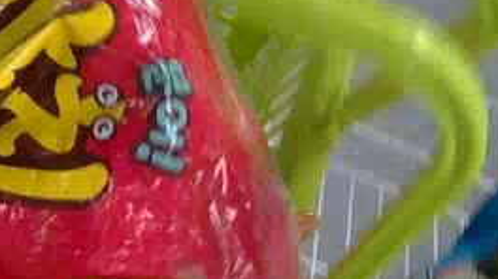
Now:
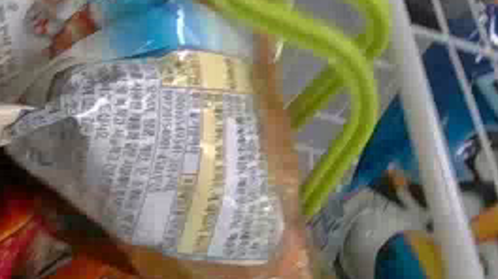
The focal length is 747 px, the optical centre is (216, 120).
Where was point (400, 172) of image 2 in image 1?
out of view
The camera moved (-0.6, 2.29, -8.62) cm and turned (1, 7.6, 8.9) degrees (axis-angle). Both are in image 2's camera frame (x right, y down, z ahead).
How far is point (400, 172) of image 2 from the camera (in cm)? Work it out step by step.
Match in image 1: out of view, so can't triangulate
Depth by eye ≈ 49.0 cm
